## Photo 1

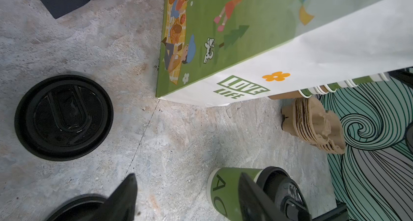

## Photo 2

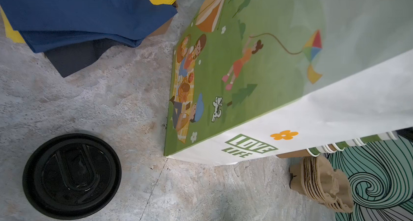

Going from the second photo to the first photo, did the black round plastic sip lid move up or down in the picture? Up.
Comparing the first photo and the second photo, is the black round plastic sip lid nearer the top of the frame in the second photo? No.
